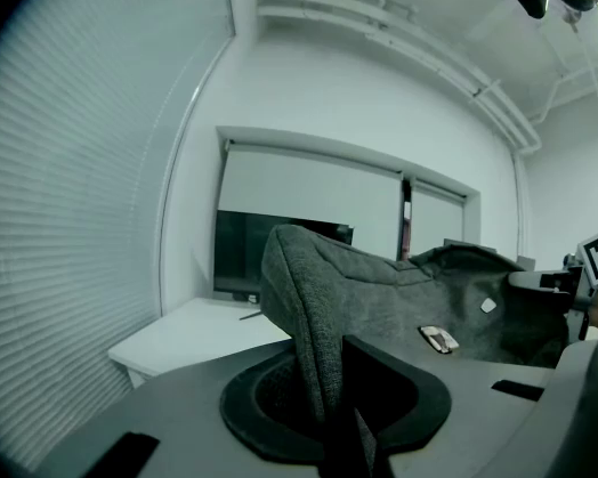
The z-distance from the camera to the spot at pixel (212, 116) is 876mm.
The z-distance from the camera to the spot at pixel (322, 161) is 1123mm.
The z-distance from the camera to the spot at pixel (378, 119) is 1005mm.
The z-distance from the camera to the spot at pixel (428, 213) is 1206mm.
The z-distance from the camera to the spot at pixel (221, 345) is 494mm.
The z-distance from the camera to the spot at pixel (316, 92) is 992mm.
